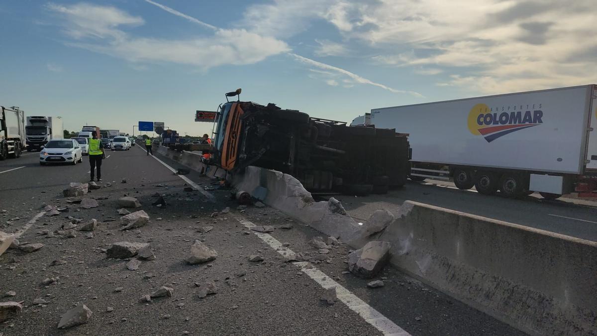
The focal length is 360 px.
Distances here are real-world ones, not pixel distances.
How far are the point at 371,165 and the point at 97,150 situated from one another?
32.6 ft

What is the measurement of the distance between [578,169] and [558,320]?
36.0 feet

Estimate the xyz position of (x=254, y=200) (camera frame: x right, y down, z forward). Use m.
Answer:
(-1.10, 0.83, 9.17)

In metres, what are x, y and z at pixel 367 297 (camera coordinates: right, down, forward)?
(0.69, 1.30, 3.63)

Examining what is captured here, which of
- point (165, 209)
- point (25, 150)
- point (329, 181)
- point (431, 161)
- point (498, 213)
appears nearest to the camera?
point (165, 209)

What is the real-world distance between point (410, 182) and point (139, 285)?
1656cm

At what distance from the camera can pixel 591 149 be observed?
37.1 ft

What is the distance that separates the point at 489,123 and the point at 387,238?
11659mm

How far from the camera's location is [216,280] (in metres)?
4.04

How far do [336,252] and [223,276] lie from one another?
5.49 ft

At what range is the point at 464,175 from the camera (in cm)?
1545

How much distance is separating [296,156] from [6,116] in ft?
76.6

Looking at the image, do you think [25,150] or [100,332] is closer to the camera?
[100,332]

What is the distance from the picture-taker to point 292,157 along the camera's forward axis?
10.9m

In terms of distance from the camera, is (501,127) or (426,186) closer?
(501,127)

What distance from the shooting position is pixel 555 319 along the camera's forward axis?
279 cm

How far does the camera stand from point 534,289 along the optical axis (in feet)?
9.80

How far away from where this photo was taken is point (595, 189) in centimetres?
1145

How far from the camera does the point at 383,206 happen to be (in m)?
10.2

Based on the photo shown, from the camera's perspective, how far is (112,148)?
47156 millimetres

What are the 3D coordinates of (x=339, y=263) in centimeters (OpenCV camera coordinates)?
(52, 122, 462)

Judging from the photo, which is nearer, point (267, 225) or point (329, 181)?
point (267, 225)

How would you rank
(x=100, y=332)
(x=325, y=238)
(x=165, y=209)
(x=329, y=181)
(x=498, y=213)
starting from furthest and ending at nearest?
1. (x=329, y=181)
2. (x=498, y=213)
3. (x=165, y=209)
4. (x=325, y=238)
5. (x=100, y=332)
